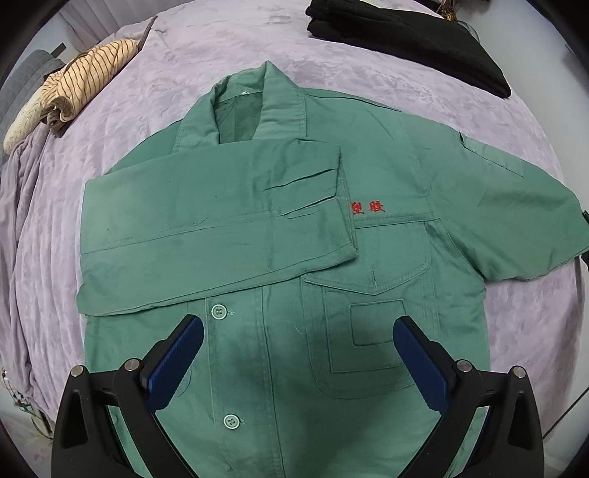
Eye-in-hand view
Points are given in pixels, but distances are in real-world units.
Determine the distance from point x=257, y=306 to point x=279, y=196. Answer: roughly 10.8 centimetres
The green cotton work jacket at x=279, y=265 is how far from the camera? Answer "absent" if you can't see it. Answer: roughly 20.7 centimetres
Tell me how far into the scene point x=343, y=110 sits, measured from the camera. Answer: roughly 22.7 centimetres
